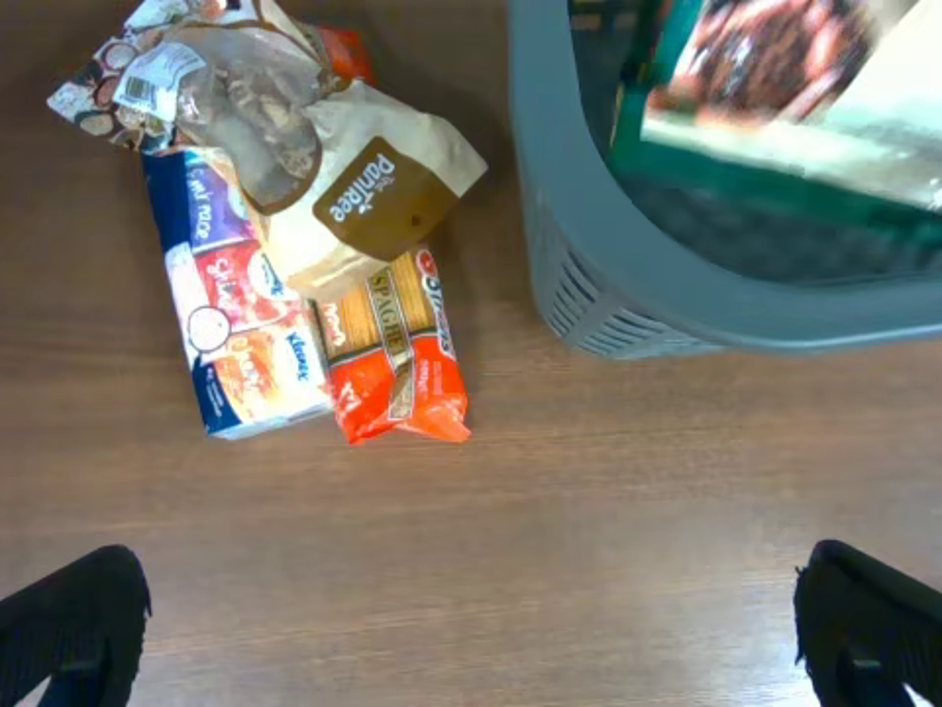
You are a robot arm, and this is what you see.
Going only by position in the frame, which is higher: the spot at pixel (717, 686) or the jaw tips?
The jaw tips are higher in the frame.
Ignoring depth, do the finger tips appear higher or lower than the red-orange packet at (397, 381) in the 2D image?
In the 2D image, the finger tips appear lower than the red-orange packet at (397, 381).
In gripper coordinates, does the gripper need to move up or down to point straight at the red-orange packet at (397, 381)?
To aim directly at the red-orange packet at (397, 381), the end effector must shift, in its own frame, down.
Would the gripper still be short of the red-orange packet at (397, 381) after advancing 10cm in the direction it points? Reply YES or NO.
YES
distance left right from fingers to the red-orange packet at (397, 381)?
Taken left-right from the claw, the red-orange packet at (397, 381) is located 5.8cm left.
